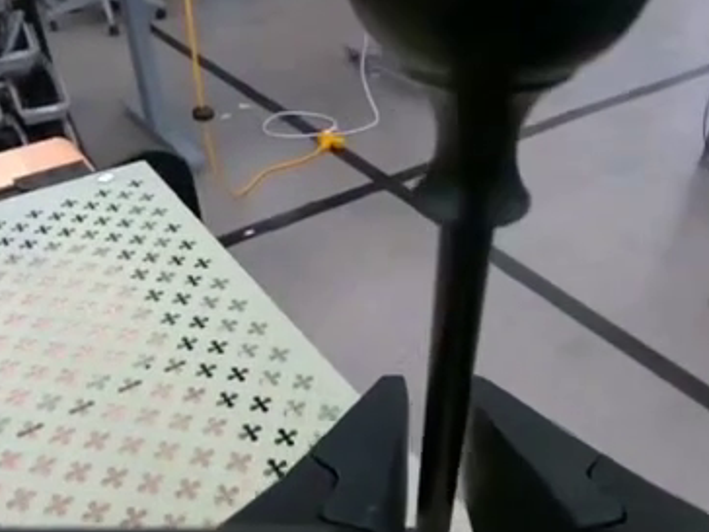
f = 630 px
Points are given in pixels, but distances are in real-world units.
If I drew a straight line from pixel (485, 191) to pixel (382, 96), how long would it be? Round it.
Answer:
Measured in 3D, the distance from pixel (485, 191) to pixel (382, 96) is 2.8 metres.
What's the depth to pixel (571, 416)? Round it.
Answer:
The depth of pixel (571, 416) is 1.4 metres.
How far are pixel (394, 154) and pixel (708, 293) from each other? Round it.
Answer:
Taking depth into account, pixel (394, 154) and pixel (708, 293) are 1.2 metres apart.
